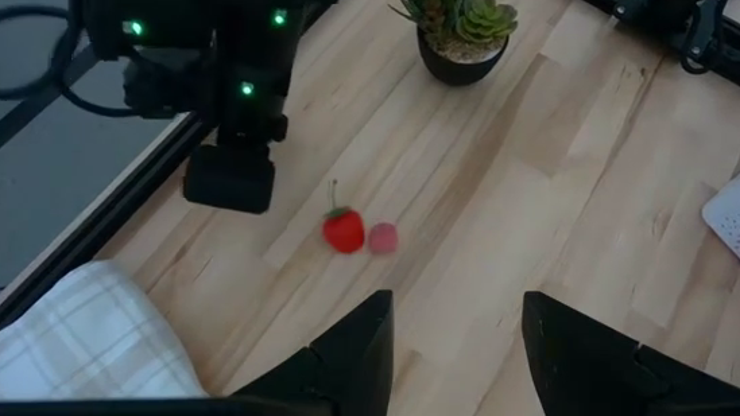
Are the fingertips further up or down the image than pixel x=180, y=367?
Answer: up
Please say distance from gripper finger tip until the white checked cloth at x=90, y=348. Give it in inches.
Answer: 14.1 in
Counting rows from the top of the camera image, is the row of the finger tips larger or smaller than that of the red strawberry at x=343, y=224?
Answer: larger
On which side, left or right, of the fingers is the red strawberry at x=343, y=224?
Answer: left
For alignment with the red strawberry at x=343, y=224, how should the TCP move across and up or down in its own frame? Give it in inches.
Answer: 3.5 in to the left, 3.1 in down
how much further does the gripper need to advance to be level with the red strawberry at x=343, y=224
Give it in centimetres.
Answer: 31.8 cm
